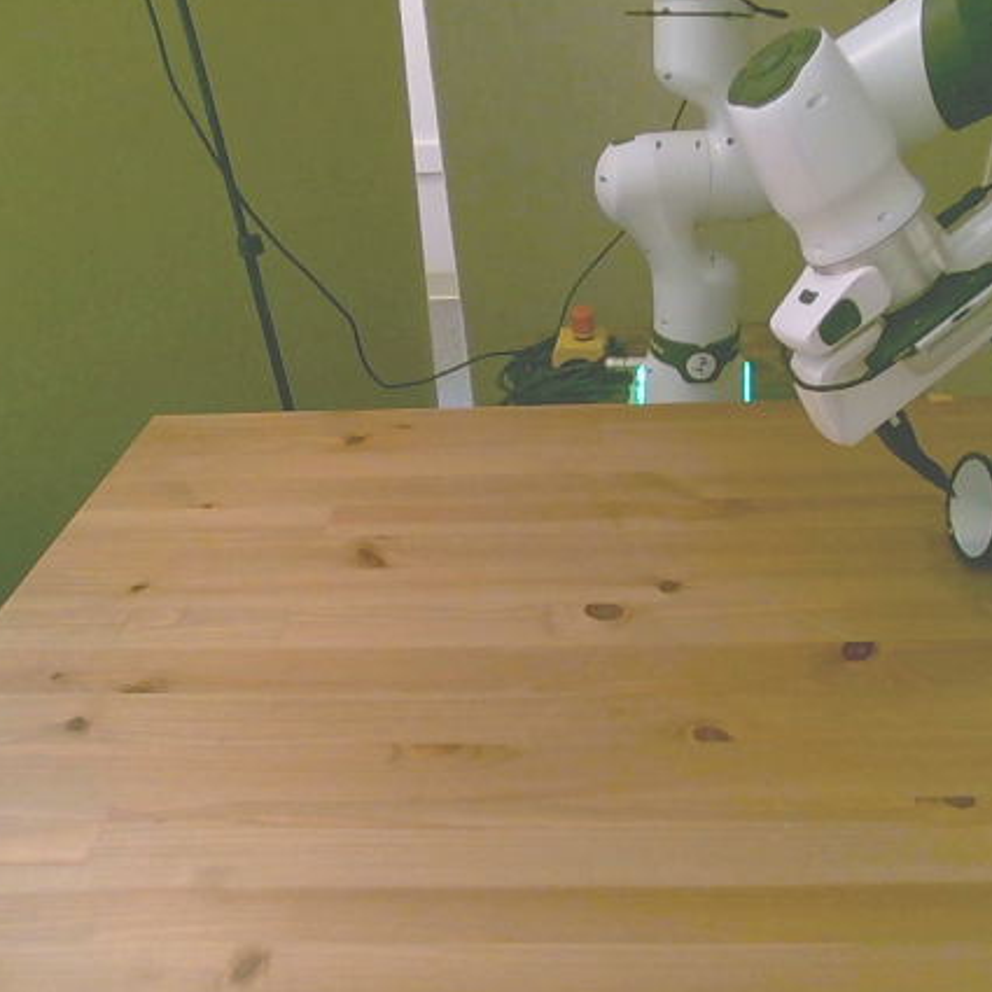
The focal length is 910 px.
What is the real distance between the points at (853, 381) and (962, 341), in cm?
8.5
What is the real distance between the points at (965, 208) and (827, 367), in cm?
14.5
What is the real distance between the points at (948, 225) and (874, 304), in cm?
8.8
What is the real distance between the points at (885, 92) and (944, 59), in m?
0.039
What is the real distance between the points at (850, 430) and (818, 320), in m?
0.091
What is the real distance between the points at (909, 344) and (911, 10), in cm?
21.6
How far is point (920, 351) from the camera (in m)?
0.646
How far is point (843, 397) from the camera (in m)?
0.647
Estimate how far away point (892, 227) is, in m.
0.584
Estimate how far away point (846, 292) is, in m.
0.604
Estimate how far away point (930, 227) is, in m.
0.595
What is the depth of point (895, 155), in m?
0.579
